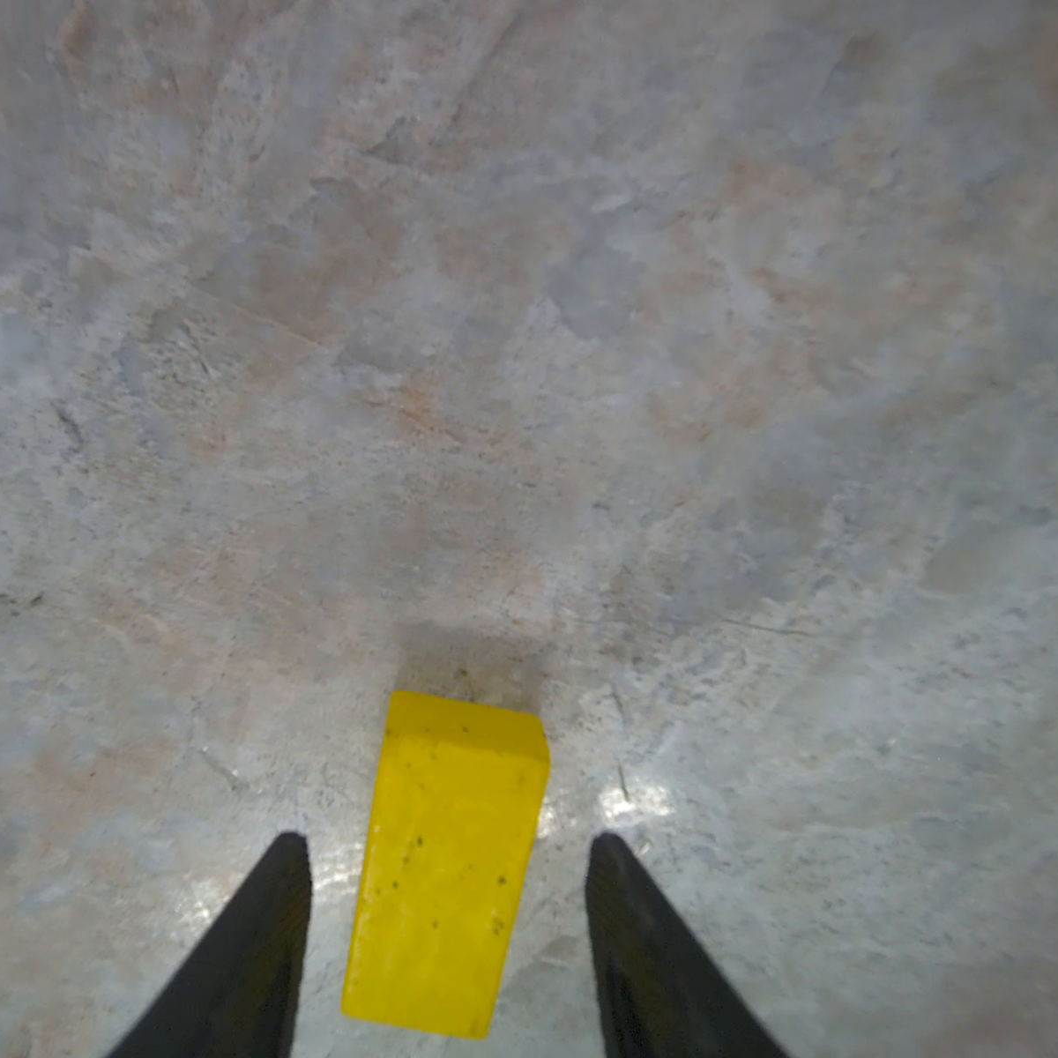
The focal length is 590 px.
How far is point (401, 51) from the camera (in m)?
0.095
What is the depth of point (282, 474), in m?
0.111
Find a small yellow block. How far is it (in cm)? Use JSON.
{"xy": [465, 758], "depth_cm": 10.5}
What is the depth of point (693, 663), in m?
0.117
